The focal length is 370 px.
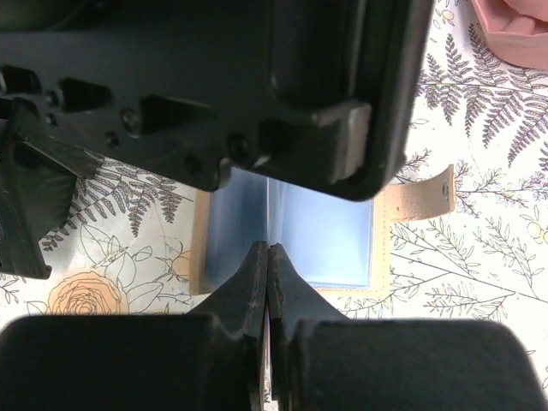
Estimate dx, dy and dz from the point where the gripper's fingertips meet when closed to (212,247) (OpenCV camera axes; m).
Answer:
(-0.030, 0.002, 0.043)

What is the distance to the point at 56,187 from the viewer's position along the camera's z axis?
0.556 feet

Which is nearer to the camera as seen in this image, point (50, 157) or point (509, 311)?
point (50, 157)

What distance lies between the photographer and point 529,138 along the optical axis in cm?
22.6

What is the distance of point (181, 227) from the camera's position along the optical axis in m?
0.196

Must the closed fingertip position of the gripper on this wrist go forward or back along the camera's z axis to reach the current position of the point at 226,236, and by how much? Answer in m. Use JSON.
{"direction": "forward", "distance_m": 0.042}

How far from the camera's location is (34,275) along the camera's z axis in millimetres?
156

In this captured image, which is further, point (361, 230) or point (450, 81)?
point (450, 81)

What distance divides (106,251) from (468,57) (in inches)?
9.58

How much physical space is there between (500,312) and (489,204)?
2.41 inches

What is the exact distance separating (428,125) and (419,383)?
0.711 feet

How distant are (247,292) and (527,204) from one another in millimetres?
201

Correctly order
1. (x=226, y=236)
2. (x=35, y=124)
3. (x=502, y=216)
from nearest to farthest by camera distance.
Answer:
1. (x=35, y=124)
2. (x=226, y=236)
3. (x=502, y=216)

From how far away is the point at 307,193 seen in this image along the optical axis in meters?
0.202

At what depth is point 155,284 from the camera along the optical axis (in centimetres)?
18.9

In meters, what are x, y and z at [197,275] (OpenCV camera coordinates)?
(-0.040, 0.036, 0.192)

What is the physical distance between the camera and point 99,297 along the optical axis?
7.30 inches

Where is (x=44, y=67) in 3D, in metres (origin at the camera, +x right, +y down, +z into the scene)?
(-0.037, -0.023, 0.060)

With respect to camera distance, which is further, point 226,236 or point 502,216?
point 502,216

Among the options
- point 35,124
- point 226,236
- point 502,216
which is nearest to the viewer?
point 35,124

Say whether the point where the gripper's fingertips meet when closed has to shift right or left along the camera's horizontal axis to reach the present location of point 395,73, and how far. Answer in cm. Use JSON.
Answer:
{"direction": "right", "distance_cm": 1.7}

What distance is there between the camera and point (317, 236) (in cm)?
19.9

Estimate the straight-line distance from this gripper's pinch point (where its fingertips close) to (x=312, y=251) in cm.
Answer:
5.3

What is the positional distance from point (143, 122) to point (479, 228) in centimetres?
21.2

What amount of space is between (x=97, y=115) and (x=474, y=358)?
66 millimetres

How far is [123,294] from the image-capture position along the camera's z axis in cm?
18.7

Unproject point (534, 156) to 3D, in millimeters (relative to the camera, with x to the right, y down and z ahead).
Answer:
(159, -30, 224)
